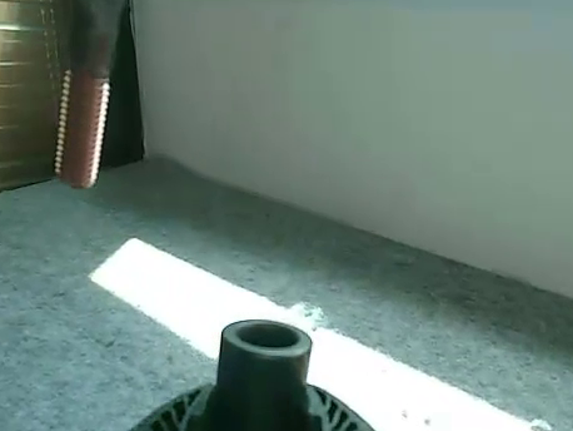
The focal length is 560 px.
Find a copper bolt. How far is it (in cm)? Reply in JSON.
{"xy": [84, 98], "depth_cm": 12.8}
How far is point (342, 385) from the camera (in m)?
0.357
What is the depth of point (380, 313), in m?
0.434
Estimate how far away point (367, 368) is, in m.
0.372
